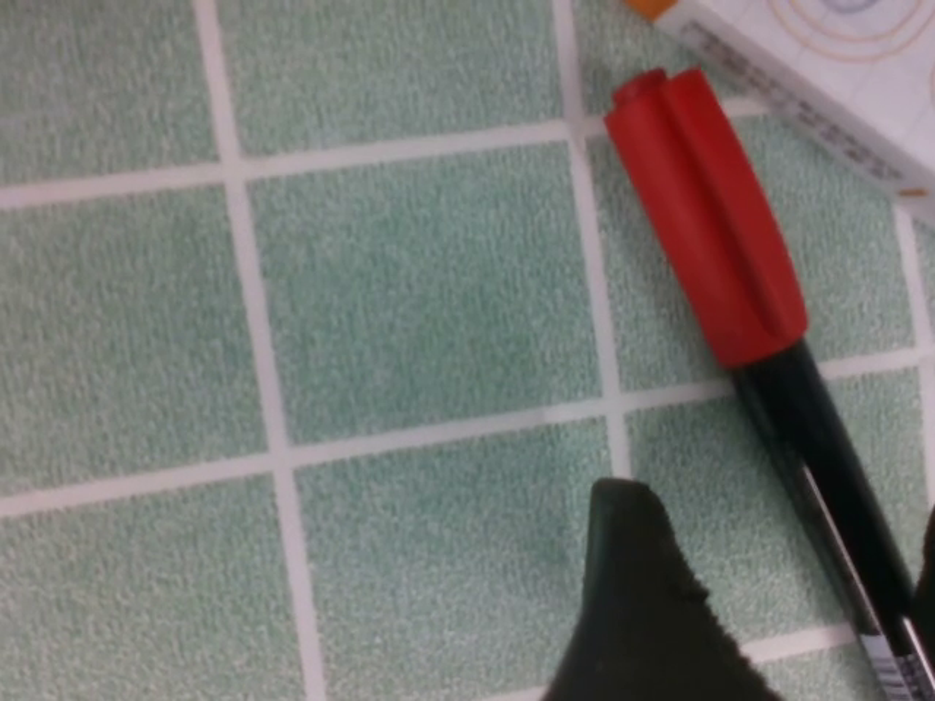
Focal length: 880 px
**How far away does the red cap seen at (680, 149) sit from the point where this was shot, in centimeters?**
I'd say 11.1cm.

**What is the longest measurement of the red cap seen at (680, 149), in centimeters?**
It measures roughly 3.9cm.

